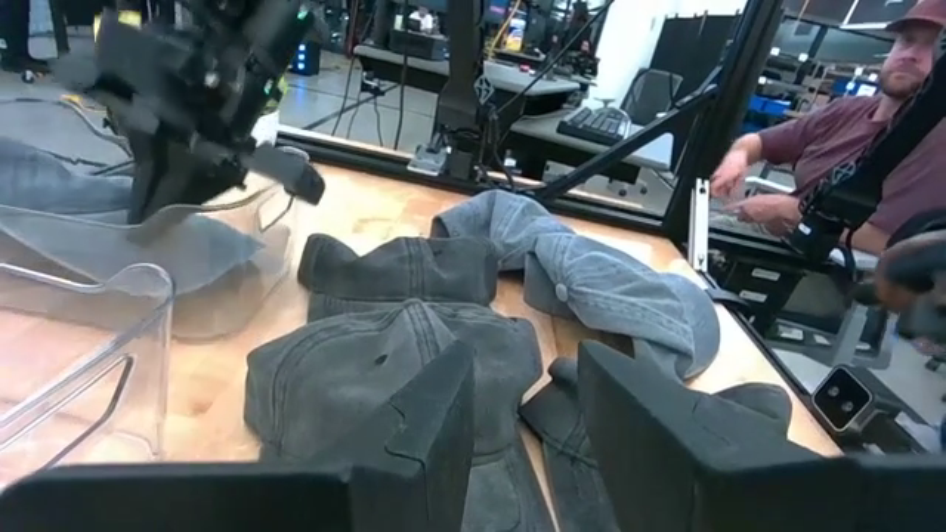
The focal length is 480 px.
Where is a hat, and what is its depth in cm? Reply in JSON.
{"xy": [593, 285], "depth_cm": 40.5}
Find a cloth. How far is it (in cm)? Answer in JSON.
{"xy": [550, 413], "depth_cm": 31.5}
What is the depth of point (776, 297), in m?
0.826
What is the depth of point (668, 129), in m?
0.738
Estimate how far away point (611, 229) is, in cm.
76.8
